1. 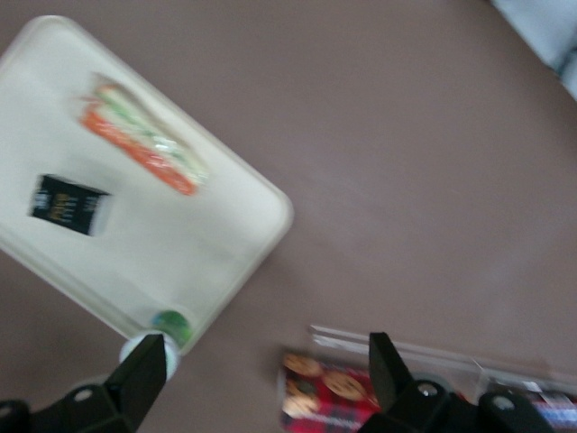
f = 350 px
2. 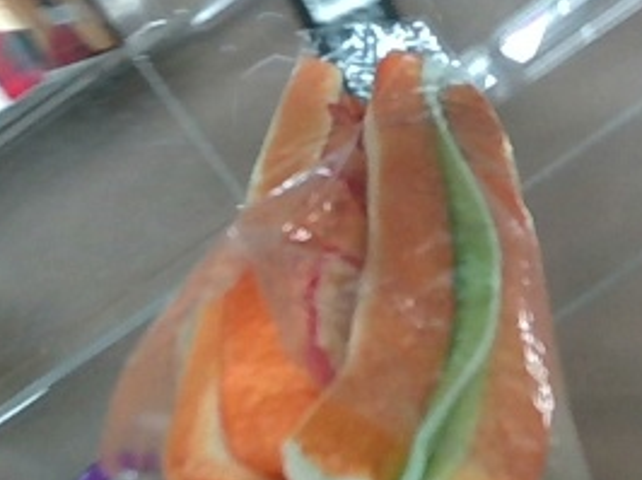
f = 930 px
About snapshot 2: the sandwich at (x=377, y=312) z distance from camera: 12 cm
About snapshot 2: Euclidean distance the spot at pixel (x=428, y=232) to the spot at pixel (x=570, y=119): 32 cm
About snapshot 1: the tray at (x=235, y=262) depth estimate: 44 cm
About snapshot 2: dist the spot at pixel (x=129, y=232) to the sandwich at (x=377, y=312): 36 cm
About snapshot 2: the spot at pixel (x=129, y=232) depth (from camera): 47 cm
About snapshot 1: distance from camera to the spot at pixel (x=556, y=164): 46 cm
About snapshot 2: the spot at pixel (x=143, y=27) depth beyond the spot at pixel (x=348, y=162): 28 cm
